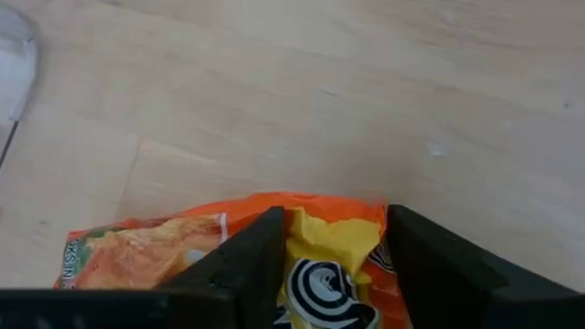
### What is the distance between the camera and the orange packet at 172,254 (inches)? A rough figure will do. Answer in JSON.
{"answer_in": 4}

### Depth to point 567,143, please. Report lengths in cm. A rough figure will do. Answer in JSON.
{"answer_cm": 10}

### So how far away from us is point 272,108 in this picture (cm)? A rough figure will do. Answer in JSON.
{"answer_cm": 12}

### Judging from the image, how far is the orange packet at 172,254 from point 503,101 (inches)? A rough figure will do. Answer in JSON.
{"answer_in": 4}

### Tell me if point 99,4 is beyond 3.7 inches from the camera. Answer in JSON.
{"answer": true}

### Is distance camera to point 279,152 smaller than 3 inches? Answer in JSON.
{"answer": false}

